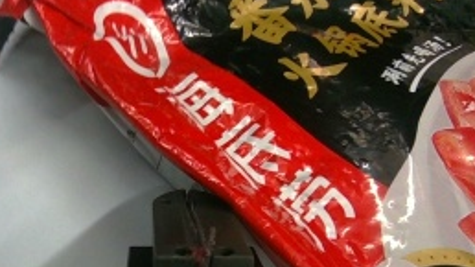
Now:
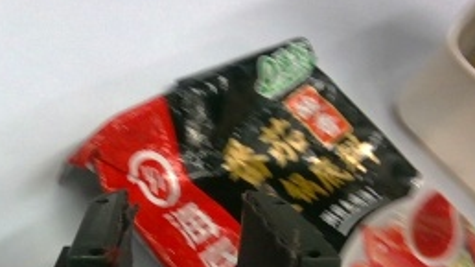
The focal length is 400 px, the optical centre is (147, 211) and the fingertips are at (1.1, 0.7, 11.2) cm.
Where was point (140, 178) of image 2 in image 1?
[111, 37]
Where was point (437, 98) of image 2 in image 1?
out of view
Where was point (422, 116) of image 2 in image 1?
out of view
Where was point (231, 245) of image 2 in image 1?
[256, 127]
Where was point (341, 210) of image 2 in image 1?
[407, 65]
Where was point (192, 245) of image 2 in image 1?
[200, 128]
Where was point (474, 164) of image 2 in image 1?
out of view
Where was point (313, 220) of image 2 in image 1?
[373, 81]
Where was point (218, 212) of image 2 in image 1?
[231, 84]
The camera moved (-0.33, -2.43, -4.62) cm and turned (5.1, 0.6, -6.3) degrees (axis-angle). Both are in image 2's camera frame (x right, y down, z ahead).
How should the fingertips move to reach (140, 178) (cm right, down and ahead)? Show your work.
Match in image 1: (111, 37)
Lens distortion: small
Without the rotation = (111, 37) rotated by (-5.1, -0.6, 6.3) degrees = (125, 75)
Parallax in y = 75 - 178 = -103 px
Pixels from centre = 75 - 211 = -136 px
Depth = (focal length · move down - pixels from centre · move ahead) / parallax = (400 · (-2.43) - (-136) · (-4.62)) / (-103) = (-972 - 628.32) / (-103) = -1600.32 / (-103) = 15.5 cm
Right of the camera = (x - centre x) · depth / focal length = (140 - 147) · 15.5 / 400 = -0.3 cm
Down from the camera = (y - centre y) · depth / focal length = (178 - 211) · 15.5 / 400 = -1.3 cm
Offset = (right, down, depth) - fingertips = (-0.3, -1.3, 15.5) - (1.1, 0.7, 11.2) = (-1.4, -2.0, 4.3) cm
Between the fingers? no
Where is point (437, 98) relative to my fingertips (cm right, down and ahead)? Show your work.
Match in image 1: out of view, so can't triangulate
Depth by eye ≈ 20.8 cm
Right of the camera ≈ 15.3 cm
Down from the camera ≈ -5.9 cm
Offset = (right, down, depth) - fingertips = (15.3, -5.9, 20.8) - (1.1, 0.7, 11.2) = (14.2, -6.6, 9.6) cm
Between the fingers? no
